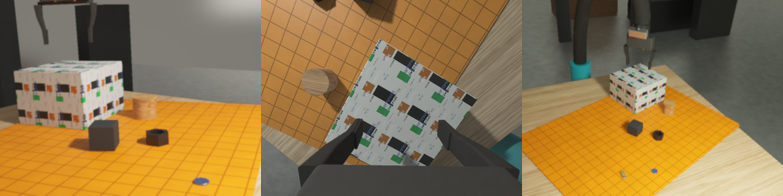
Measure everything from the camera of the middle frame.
the cylinder at (x=319, y=81) z-depth	23.5 cm
the surface at (x=449, y=74) depth value	27.3 cm
est. distance the cylinder at (x=319, y=81) to the box at (x=400, y=109)	14.4 cm
lens-to-box at (x=400, y=109) distance	18.4 cm
sensor-to-surface at (x=516, y=19) distance	25.6 cm
nearer the camera, the surface at (x=392, y=70) or the surface at (x=263, y=16)	The surface at (x=392, y=70)
distance from camera to the surface at (x=347, y=122)	18.7 cm
farther one between the surface at (x=322, y=53) and the surface at (x=359, y=98)	The surface at (x=322, y=53)
